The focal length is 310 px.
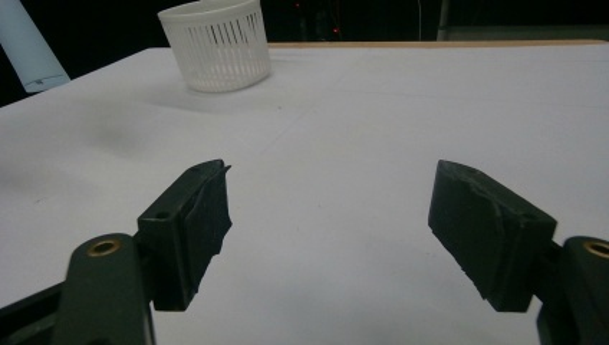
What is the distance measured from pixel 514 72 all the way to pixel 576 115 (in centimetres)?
9.1

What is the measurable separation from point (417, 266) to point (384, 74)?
0.266 m

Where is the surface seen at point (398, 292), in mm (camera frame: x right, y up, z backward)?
(46, -58, -151)

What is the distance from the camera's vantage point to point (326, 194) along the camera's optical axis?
21.4cm

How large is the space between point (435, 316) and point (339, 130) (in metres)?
0.175

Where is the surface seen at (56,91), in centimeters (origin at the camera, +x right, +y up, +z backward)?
(-41.1, 13.5, -51.5)

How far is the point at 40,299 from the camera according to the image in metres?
0.062

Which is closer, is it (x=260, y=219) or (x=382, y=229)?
(x=382, y=229)

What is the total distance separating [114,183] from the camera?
264mm

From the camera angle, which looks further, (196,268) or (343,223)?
(343,223)

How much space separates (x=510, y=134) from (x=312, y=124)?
16.2 centimetres

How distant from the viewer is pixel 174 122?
0.345 metres

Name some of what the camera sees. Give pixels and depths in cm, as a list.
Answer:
- basket [216,43]: 35.3 cm

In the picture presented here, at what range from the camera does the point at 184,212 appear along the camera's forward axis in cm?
7.3

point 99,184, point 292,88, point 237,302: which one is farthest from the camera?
point 292,88

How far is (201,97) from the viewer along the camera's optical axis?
39.4 cm

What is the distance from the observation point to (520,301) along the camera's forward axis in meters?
0.068

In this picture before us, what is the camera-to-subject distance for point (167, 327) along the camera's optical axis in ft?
0.505
